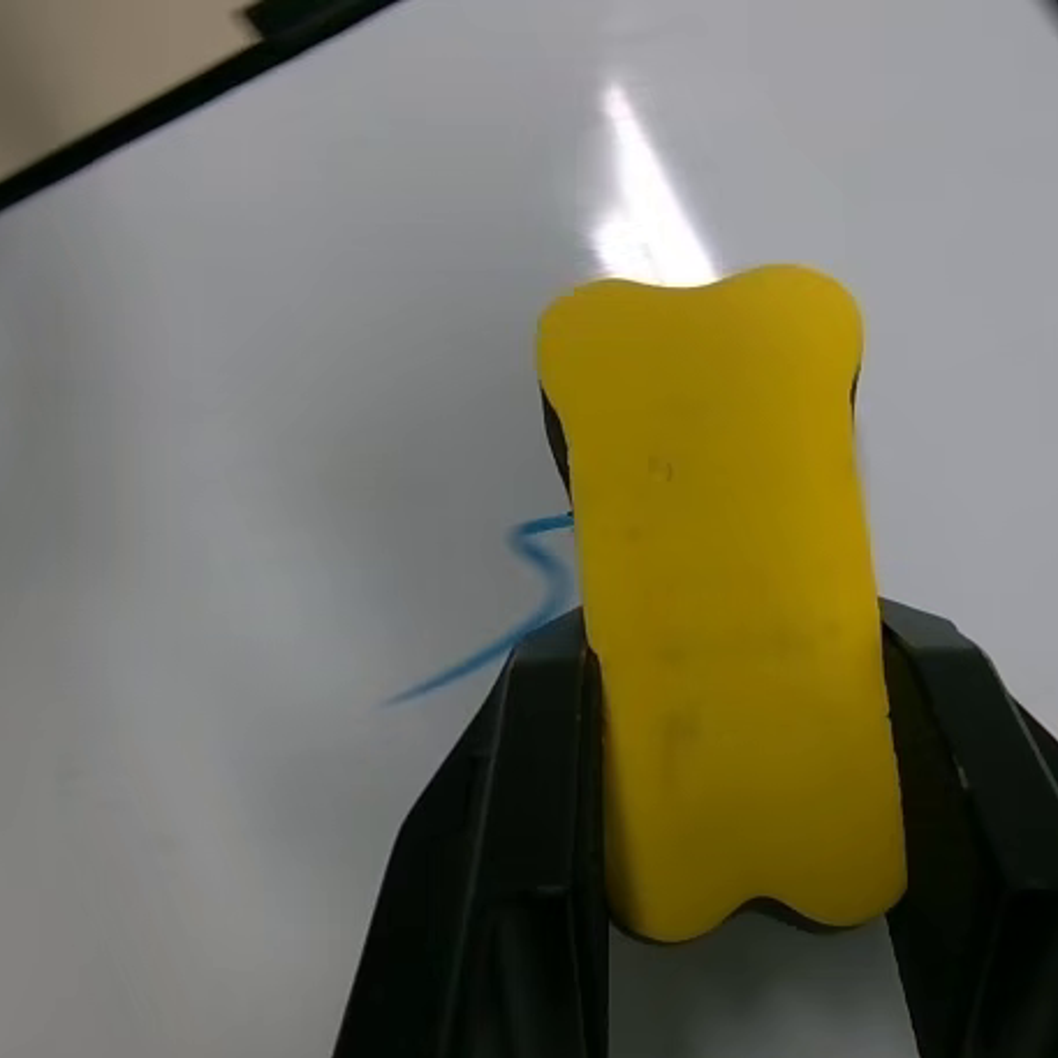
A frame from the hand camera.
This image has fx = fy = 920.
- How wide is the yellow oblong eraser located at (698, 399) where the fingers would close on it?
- Around 27 mm across.
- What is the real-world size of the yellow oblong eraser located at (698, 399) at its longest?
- Looks like 59 mm.
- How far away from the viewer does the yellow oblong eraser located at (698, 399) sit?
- The camera is 90 mm from the yellow oblong eraser located at (698, 399).
